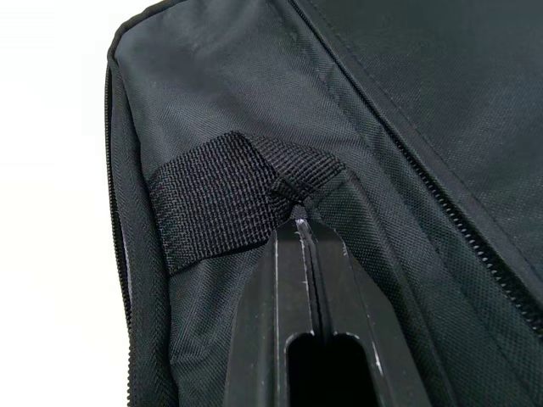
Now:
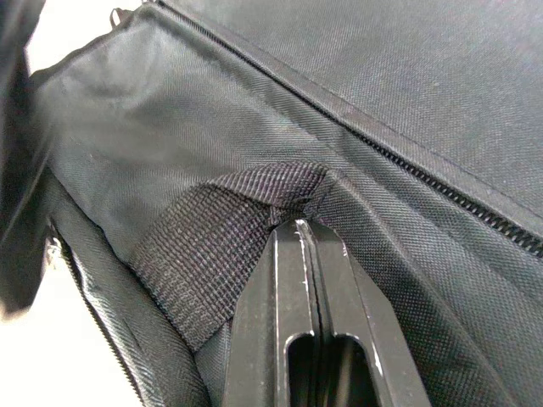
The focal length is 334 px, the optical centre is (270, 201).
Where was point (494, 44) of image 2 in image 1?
out of view
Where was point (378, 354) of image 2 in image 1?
on the gripper
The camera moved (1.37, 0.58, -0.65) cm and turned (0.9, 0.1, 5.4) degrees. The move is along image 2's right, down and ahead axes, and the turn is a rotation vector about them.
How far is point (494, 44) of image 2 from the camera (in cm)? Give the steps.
Match in image 1: out of view, so can't triangulate
Depth ~ 11.6 cm
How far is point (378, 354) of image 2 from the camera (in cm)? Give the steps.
Match in image 1: it moves with the camera, so can't triangulate
Depth ~ 5.7 cm
